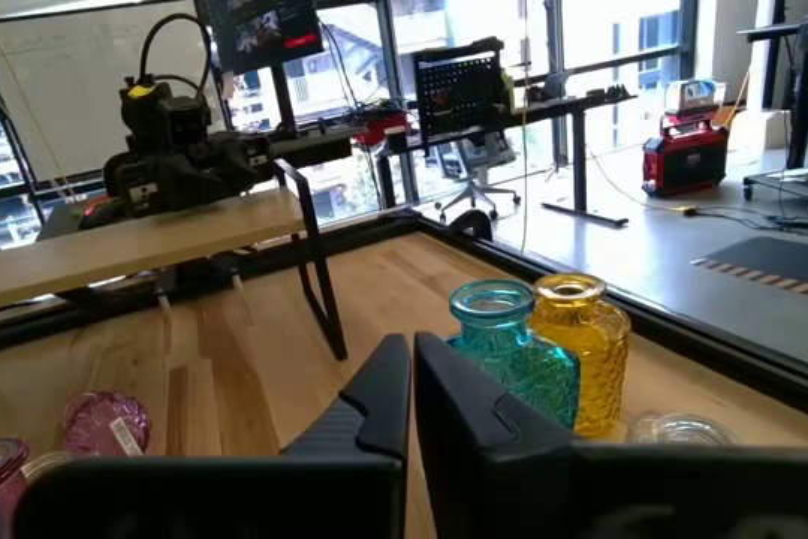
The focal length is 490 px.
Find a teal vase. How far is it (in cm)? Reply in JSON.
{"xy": [527, 364], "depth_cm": 25.6}
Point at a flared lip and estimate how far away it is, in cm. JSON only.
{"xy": [475, 291], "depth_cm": 27.3}
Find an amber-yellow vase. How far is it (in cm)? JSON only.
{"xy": [578, 321], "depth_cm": 30.6}
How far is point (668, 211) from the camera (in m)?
3.031
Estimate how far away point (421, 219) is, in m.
0.826
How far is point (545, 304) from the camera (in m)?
0.312
